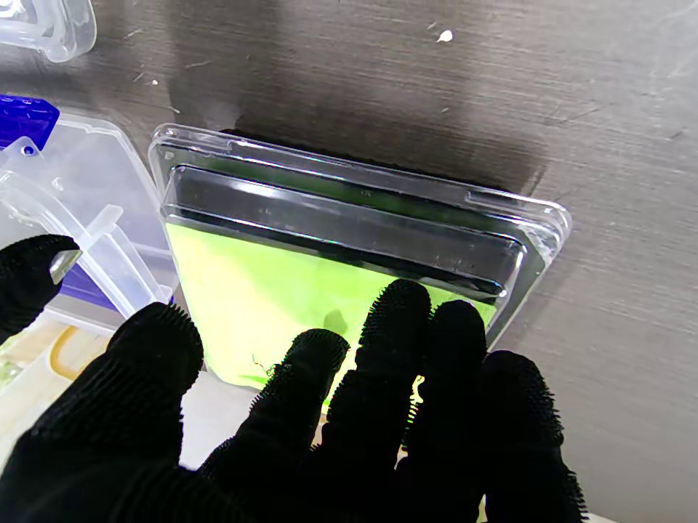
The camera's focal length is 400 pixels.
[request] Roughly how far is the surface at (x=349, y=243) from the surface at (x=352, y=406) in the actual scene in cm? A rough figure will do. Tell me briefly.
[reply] 6 cm or so.
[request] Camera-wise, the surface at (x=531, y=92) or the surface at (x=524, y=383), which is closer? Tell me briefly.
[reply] The surface at (x=524, y=383) is the nearer one.
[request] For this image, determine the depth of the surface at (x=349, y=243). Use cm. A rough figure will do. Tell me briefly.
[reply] It's about 14 cm away.
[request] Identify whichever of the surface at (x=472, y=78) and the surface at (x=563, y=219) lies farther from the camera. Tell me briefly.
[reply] The surface at (x=563, y=219), it's more distant.
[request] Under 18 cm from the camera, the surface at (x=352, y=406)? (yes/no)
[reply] Yes
